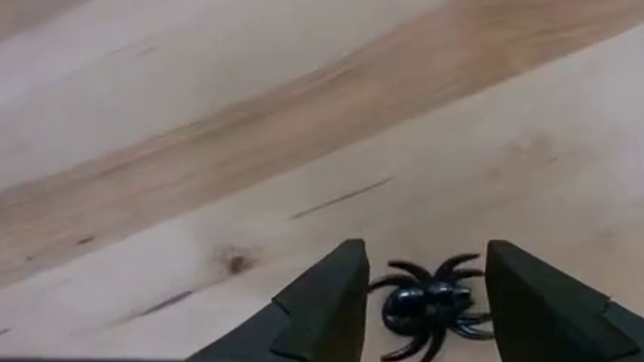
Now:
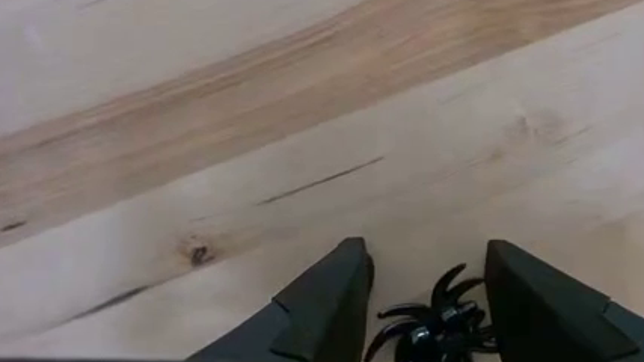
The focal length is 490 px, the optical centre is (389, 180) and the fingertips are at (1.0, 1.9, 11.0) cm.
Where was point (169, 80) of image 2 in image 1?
[207, 117]
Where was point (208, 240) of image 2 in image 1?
[244, 251]
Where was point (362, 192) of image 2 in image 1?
[377, 207]
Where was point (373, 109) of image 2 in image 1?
[384, 135]
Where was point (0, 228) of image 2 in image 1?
[76, 242]
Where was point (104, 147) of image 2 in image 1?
[156, 174]
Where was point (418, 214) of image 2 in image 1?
[426, 224]
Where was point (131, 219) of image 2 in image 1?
[180, 234]
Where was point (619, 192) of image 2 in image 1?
[615, 201]
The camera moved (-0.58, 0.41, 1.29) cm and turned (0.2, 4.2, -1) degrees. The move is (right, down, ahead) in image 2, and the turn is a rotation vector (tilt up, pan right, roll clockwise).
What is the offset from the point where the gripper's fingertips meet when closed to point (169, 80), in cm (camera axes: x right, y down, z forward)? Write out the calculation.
In image 1: (207, 117)
Lens distortion: small
Corrected for the turn = (207, 117) rotated by (-0.2, -4.2, 1) degrees = (166, 113)
Shift in y = 113 − 80 = 33 px
Pixels from centre = 113 − 180 = -67 px
Depth = (focal length × move down − pixels from centre × move ahead) / shift = (490 × 0.41 − (-67) × 1.29) / 33 = (200.9 − (-86.43)) / 33 = 287.33 / 33 = 8.7 cm
Right of the camera = (x − centre x) × depth / focal length = (169 − 389) × 8.7 / 490 = -3.9 cm
Down from the camera = (y − centre y) × depth / focal length = (80 − 180) × 8.7 / 490 = -1.8 cm
From the fingertips = (right, down, depth) − fingertips = (-3.9, -1.8, 8.7) − (1.0, 1.9, 11.0) = (-4.9, -3.7, -2.3) cm
Between the fingers? no
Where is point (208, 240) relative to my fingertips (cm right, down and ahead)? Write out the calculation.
In image 1: (244, 251)
Lens distortion: small
Corrected for the turn = (244, 251) rotated by (-0.2, -4.2, 1) degrees = (203, 252)
Shift in y = 252 − 240 = 12 px
Pixels from centre = 252 − 180 = 72 px
Depth = (focal length × move down − pixels from centre × move ahead) / shift = (490 × 0.41 − 72 × 1.29) / 12 = (200.9 − 92.88) / 12 = 108.02 / 12 = 9.0 cm
Right of the camera = (x − centre x) × depth / focal length = (208 − 389) × 9.0 / 490 = -3.3 cm
Down from the camera = (y − centre y) × depth / focal length = (240 − 180) × 9.0 / 490 = 1.1 cm
From the fingertips = (right, down, depth) − fingertips = (-3.3, 1.1, 9.0) − (1.0, 1.9, 11.0) = (-4.3, -0.8, -2.0) cm
Between the fingers? maybe
